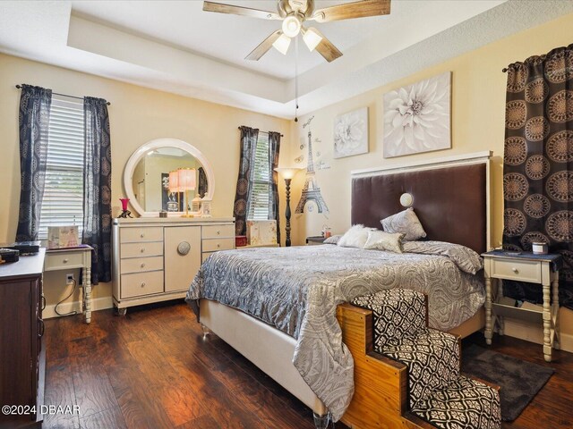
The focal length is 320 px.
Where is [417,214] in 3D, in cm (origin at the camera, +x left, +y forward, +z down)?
(-139, 335, 0)

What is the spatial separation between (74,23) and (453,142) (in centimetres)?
391

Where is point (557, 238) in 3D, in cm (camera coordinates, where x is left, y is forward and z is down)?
(-215, 251, 19)

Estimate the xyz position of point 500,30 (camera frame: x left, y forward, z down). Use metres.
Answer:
(-1.86, 2.75, -1.60)

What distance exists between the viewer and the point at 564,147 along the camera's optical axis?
248cm

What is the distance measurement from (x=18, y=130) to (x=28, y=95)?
381mm

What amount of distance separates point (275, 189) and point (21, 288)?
3839 millimetres

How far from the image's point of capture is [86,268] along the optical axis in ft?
10.6

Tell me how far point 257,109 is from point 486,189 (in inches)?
130

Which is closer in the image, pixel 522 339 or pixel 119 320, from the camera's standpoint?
pixel 522 339

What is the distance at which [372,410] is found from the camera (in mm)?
1460

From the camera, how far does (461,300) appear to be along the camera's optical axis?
2.46 m

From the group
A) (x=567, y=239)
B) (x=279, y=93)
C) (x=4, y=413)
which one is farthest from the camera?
(x=279, y=93)

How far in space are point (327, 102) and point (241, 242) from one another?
7.76ft

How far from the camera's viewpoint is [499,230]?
2906 mm

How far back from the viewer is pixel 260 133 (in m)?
5.03

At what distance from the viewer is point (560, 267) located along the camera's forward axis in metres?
2.47

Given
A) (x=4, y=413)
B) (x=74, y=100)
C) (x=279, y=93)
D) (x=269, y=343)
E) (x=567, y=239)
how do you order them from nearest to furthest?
(x=4, y=413), (x=269, y=343), (x=567, y=239), (x=74, y=100), (x=279, y=93)

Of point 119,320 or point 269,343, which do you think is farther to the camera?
point 119,320

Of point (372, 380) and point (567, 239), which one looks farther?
point (567, 239)

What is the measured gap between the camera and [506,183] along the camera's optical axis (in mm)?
2795

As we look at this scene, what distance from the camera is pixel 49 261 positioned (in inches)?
120

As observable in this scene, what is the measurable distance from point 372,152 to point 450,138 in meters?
1.01
